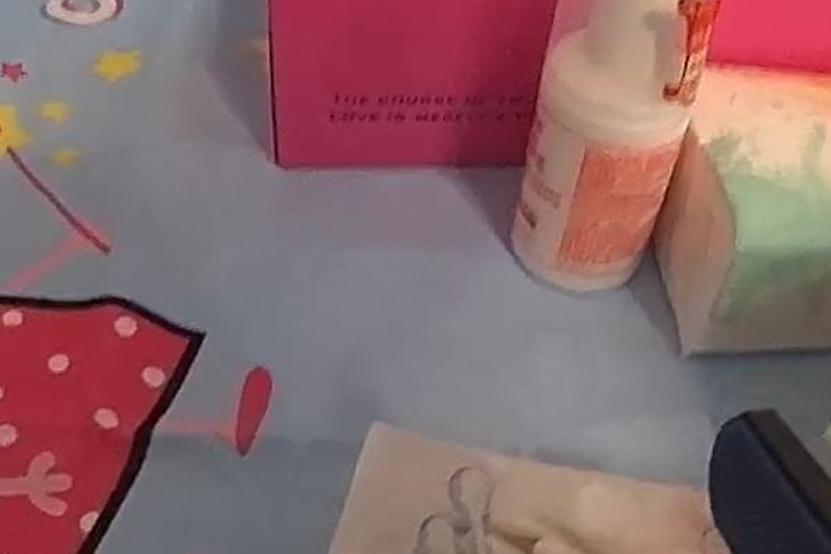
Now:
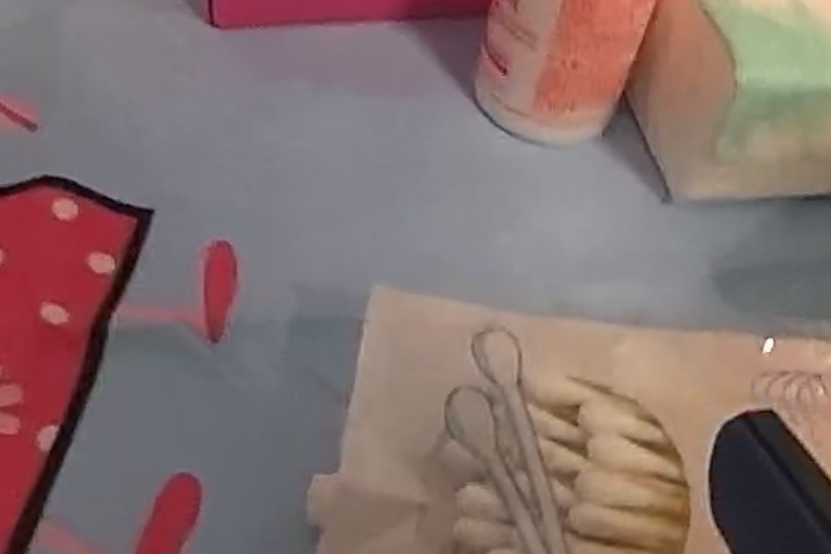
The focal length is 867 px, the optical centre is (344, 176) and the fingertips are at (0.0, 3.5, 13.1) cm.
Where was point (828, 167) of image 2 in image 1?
out of view
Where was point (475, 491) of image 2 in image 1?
out of view
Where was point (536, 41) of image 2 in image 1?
[560, 201]
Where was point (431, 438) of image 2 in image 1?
out of view
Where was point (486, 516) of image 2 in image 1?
out of view
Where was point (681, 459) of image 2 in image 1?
out of view
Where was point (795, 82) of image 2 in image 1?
[797, 246]
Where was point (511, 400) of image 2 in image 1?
[475, 531]
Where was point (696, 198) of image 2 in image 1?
[703, 351]
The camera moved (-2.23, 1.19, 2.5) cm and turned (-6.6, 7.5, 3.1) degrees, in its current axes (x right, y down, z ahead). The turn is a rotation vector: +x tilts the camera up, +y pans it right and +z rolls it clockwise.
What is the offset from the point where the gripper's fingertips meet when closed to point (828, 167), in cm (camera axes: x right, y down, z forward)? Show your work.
Match in image 1: out of view, so can't triangulate
Depth by eye: about 22.5 cm
Right of the camera: about 14.2 cm
Down from the camera: about -0.2 cm
From the fingertips = (right, down, depth) - fingertips = (14.2, -0.2, 22.5) - (0.0, 3.5, 13.1) = (14.2, -3.7, 9.4) cm
If I closed now, would that point be between the fingertips? no
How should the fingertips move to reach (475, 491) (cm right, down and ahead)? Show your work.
Match in image 1: out of view, so can't triangulate
Depth by eye: about 14.3 cm
Right of the camera: about 2.3 cm
Down from the camera: about 5.5 cm
From the fingertips = (right, down, depth) - fingertips = (2.3, 5.5, 14.3) - (0.0, 3.5, 13.1) = (2.3, 2.0, 1.2) cm
If I closed now, would that point be between the fingertips? no
